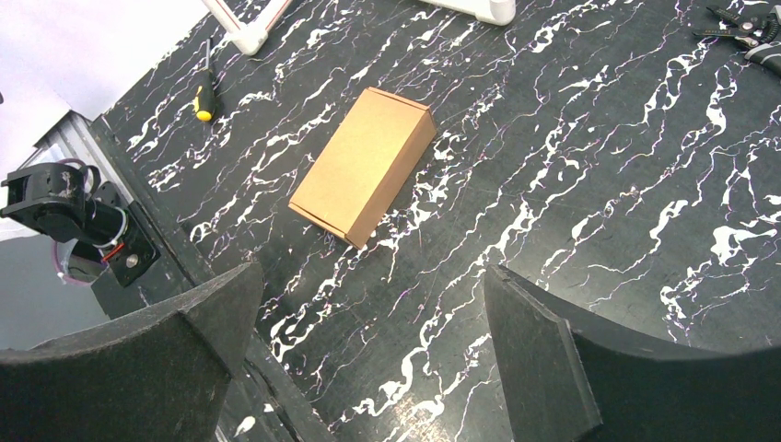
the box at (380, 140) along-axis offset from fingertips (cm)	29.7
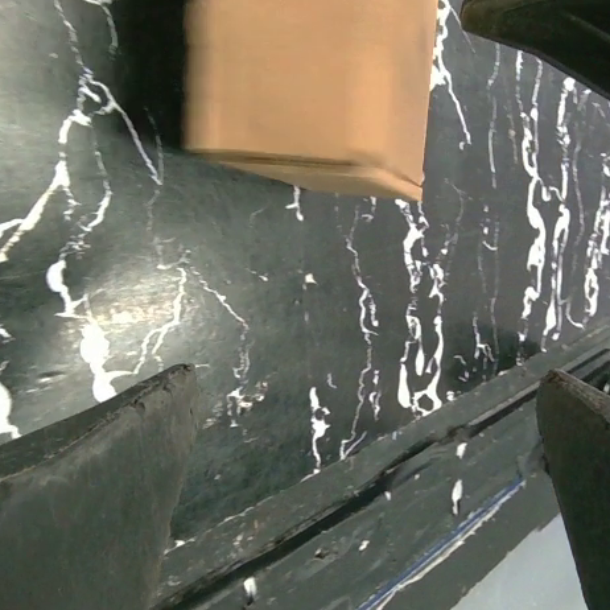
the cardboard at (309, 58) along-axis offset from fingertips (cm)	6.9
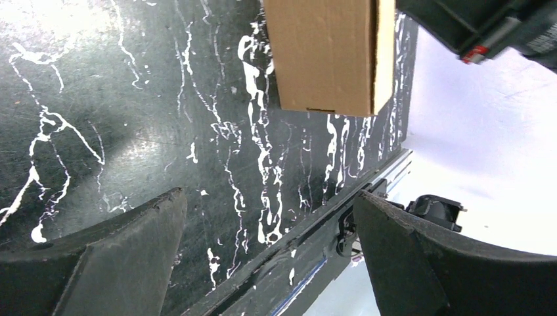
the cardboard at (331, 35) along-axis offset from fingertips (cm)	13.4
